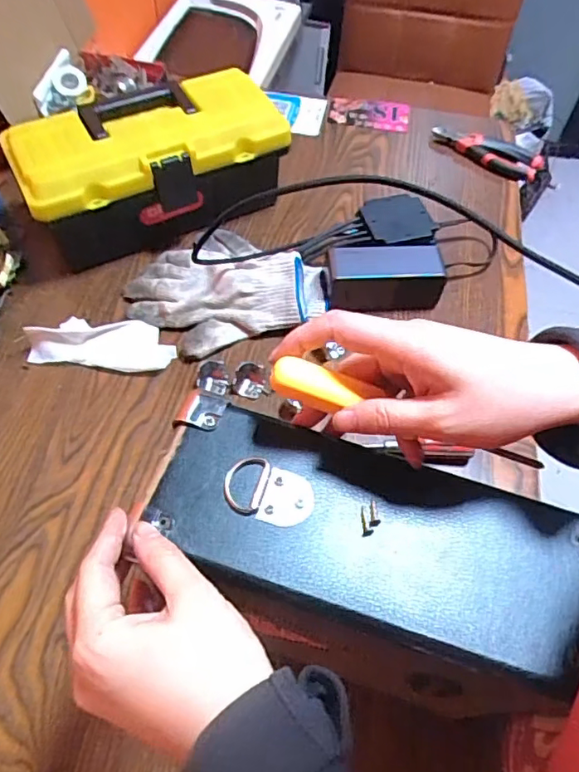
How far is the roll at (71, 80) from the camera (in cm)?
76.2
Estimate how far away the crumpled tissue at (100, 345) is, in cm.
58.3
